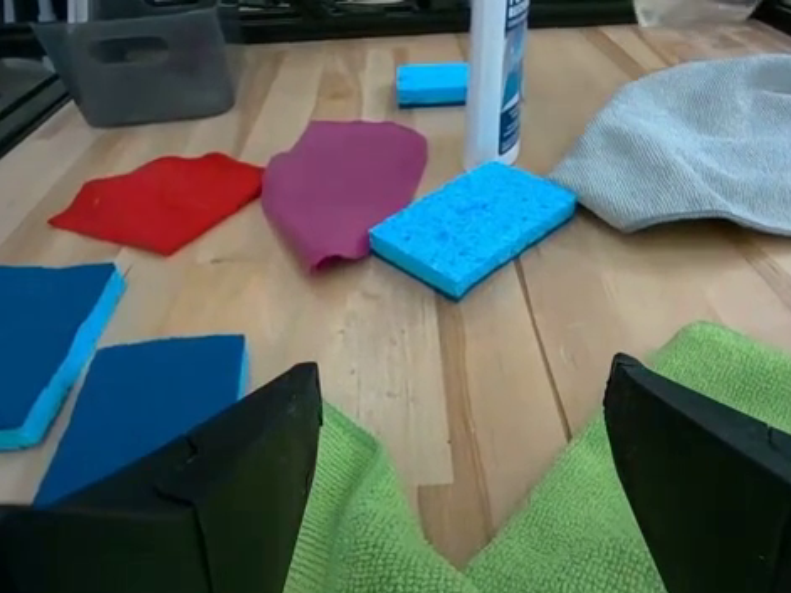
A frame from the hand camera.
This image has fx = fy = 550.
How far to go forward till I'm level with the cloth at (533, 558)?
26mm
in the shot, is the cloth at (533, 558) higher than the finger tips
no
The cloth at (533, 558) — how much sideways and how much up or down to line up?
23mm to the right, 70mm down
